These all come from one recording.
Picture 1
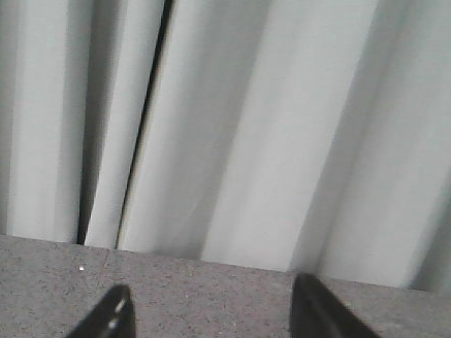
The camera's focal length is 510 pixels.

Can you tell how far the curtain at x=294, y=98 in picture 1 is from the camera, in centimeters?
61.3 cm.
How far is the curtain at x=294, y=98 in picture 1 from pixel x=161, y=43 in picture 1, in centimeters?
16.9 cm.
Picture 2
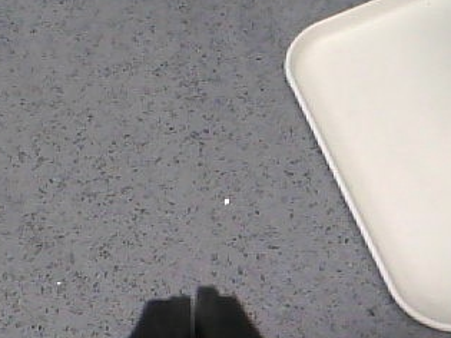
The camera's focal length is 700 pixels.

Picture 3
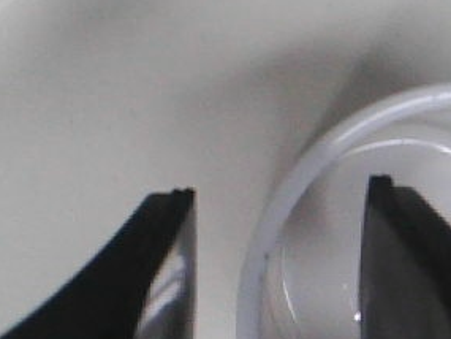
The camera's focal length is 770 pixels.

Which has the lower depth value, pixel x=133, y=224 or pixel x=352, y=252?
Pixel x=133, y=224.
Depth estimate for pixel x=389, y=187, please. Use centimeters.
12.0 cm.
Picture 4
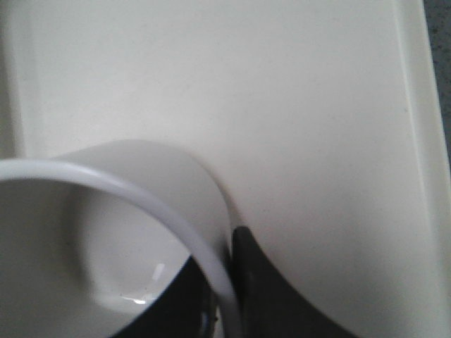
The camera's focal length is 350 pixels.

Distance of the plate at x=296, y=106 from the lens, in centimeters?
18.5 cm.
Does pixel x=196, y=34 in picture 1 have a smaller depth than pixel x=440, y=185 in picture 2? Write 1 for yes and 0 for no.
0
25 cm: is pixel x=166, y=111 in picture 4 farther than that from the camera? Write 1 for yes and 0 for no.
0
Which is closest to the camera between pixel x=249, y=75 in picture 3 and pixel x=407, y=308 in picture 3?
Pixel x=407, y=308 in picture 3.
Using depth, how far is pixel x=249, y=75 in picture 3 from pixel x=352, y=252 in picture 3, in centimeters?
6.3 cm.
